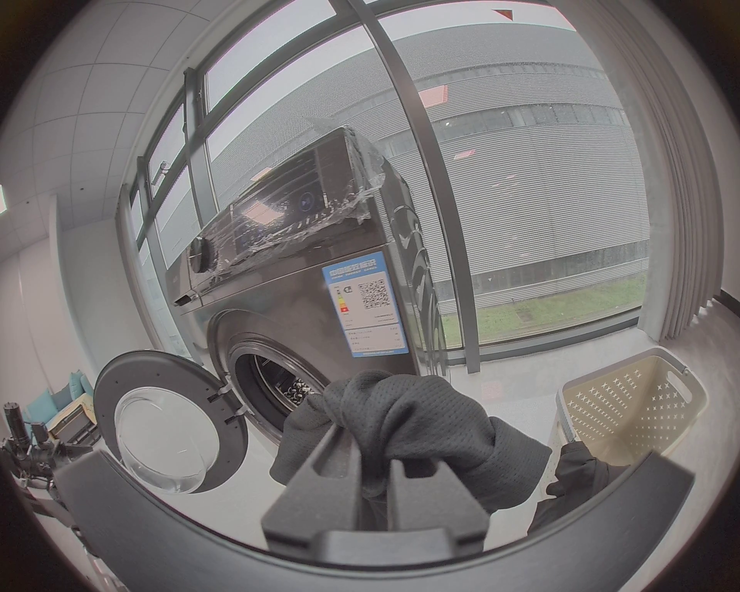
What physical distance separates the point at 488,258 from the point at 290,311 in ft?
2.853

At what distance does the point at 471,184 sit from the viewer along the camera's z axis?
710 mm

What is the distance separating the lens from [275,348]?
11.67 inches

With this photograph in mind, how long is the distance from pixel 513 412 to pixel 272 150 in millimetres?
1747

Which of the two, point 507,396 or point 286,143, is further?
point 286,143

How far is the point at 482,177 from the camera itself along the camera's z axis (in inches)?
26.95

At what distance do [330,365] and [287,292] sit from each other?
0.358ft

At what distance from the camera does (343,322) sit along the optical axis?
0.217 metres

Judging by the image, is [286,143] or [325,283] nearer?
[325,283]

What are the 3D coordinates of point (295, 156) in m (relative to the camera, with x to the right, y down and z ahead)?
(-0.077, -0.141, 0.172)

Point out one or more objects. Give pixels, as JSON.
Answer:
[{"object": "beige laundry basket", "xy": [639, 400]}]

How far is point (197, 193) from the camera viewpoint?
1077mm

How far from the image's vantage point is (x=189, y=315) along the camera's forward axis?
0.370 meters

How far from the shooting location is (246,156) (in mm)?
1006

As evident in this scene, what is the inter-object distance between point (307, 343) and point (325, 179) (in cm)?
19.3

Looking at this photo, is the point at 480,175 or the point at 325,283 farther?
the point at 480,175

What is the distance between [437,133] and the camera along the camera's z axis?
66.3cm

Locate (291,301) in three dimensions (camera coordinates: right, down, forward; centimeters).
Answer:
(-9.6, 0.8, 23.3)
